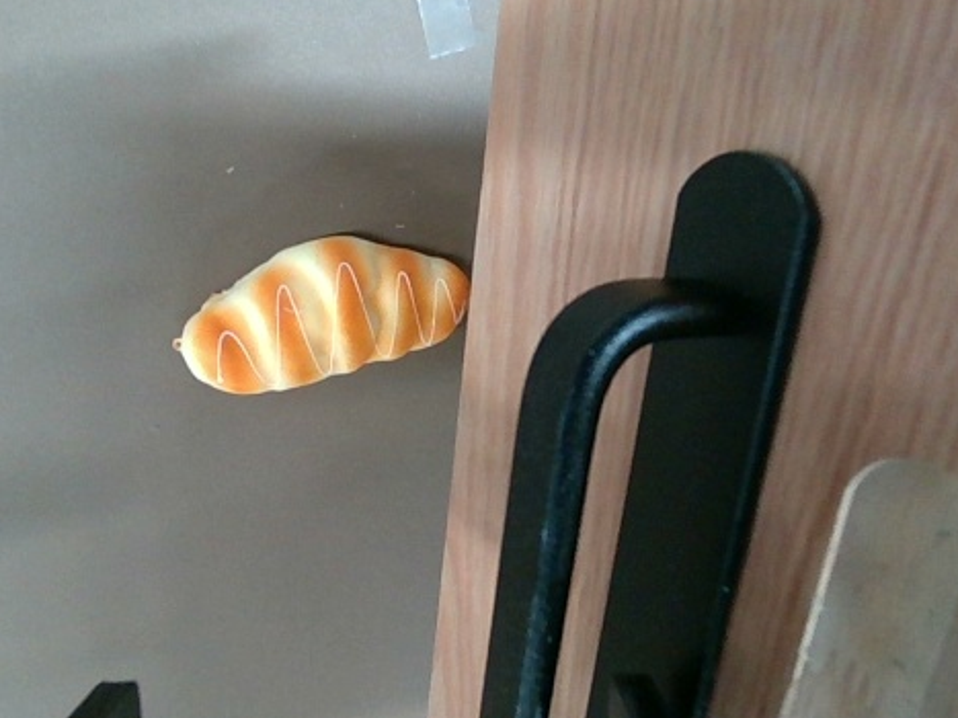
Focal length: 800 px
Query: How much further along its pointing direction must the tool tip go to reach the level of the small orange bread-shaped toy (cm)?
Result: 19.0 centimetres
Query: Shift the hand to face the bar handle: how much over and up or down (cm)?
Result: Right: 3.0 centimetres; up: 2.9 centimetres
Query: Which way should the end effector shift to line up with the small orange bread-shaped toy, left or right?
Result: Left
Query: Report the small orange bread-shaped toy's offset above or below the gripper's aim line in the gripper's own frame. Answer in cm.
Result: Up: 5.8 centimetres
